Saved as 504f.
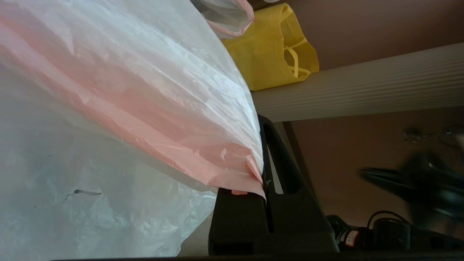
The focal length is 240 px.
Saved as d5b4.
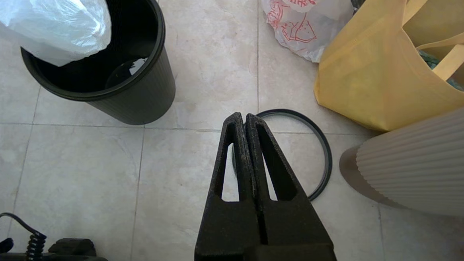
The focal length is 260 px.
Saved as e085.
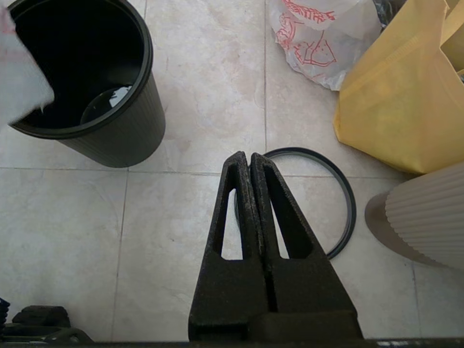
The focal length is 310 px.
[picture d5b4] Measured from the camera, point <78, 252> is 500 millimetres away.
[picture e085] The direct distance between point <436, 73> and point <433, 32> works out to 54 millimetres.
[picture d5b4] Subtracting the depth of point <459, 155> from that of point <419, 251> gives 301 millimetres.
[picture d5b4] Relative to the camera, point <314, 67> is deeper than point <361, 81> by 161 millimetres.
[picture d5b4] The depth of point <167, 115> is 678 millimetres.
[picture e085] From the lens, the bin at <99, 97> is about 696 millimetres away.
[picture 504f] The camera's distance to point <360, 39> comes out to 773 millimetres.
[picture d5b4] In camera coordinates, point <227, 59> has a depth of 716 millimetres.
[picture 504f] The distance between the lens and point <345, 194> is 1240 millimetres.
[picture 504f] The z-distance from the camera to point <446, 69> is 529 millimetres.
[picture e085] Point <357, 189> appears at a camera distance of 676 millimetres.
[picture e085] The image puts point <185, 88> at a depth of 714 millimetres.
